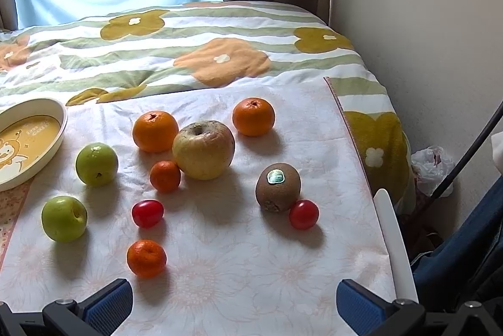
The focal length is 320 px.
How wide should I open the fingers to get around the kiwi? Use centimetres.
Answer:
4.8
How broad is the large yellowish apple @ <202, 148>? Use centimetres.
Answer:
7.0
Depth estimate for the kiwi, please. Use centimetres.
Answer:
33.5
Estimate how far the kiwi @ <279, 185> lies from the large yellowish apple @ <202, 148> in the physical scene. Use centimetres.
Answer:
9.1
Work out how far the cloth @ <245, 292> is from the camera's viewpoint. Use centimetres.
Answer:
30.1
